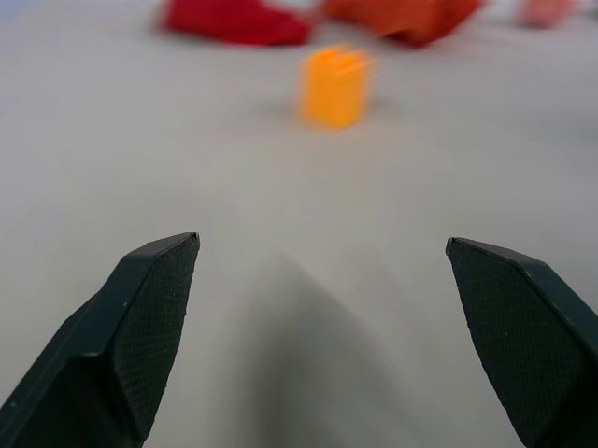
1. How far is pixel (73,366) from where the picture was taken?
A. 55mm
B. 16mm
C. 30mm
A
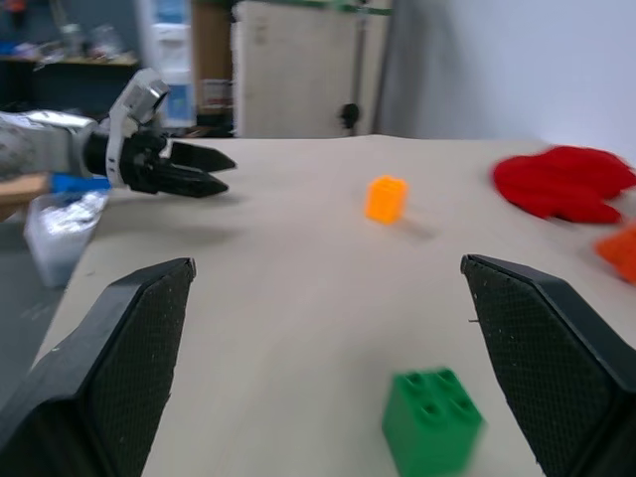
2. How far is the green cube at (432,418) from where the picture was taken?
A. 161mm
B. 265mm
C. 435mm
A
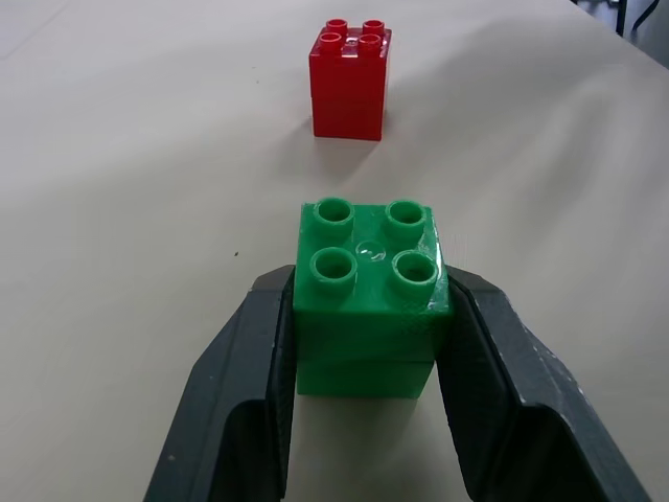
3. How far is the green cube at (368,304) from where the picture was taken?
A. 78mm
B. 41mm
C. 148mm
A
